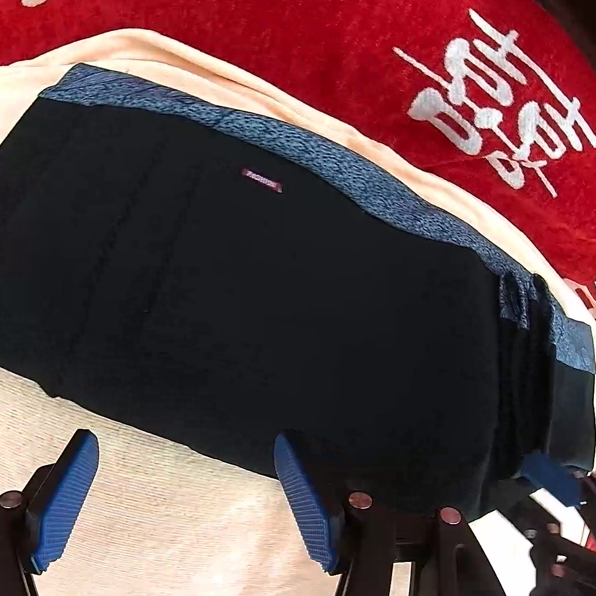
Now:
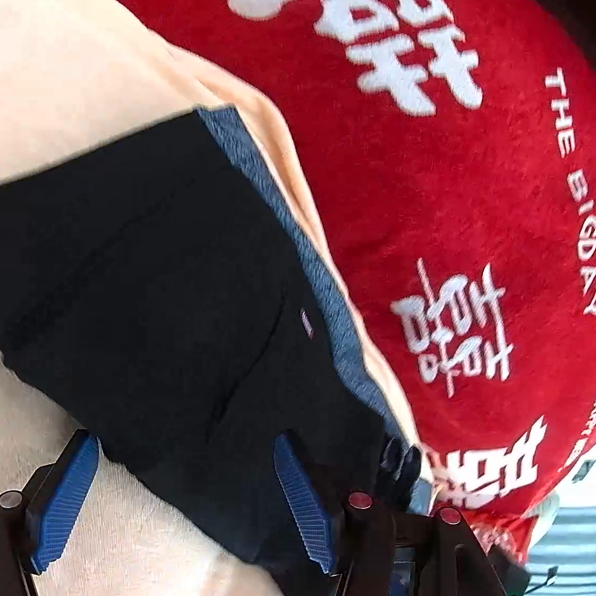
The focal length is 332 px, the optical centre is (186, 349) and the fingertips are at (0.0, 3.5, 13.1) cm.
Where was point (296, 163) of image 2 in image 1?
[196, 52]
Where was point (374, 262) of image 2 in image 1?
[352, 81]
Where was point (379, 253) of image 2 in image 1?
[346, 69]
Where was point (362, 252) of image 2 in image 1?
[333, 79]
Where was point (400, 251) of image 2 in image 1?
[365, 52]
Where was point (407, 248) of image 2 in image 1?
[368, 45]
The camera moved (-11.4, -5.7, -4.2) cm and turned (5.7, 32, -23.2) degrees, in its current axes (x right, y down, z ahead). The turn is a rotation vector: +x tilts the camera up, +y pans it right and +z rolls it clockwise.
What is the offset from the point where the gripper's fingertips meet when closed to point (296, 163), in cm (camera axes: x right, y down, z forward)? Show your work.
Match in image 1: (196, 52)
Lens distortion: large, but it mostly cancels out here
With the camera's turn undone = (196, 52) rotated by (-5.7, -32, 23.2) degrees = (122, 86)
Disparity in x = 122 − 296 = -174 px
Pixels from centre = 122 − 186 = -64 px
Depth = (focal length × move right − pixels from centre × move ahead) / disparity = (332 × (-11.4) − (-64) × (-4.2)) / (-174) = (-3784.8 − 268.8) / (-174) = -4053.6 / (-174) = 23.3 cm
Right of the camera ≈ 9.2 cm
Down from the camera ≈ -15.5 cm
Offset = (right, down, depth) − fingertips = (9.2, -15.5, 23.3) − (0.0, 3.5, 13.1) = (9.2, -19.0, 10.2) cm
Between the fingers? no
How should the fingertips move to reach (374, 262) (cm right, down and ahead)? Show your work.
Match in image 1: (352, 81)
Lens distortion: too large to triangulate
Depth by eye ≈ 27.7 cm
Right of the camera ≈ 18.3 cm
Down from the camera ≈ -8.4 cm
Offset = (right, down, depth) − fingertips = (18.3, -8.4, 27.7) − (0.0, 3.5, 13.1) = (18.3, -11.9, 14.6) cm
Between the fingers? no
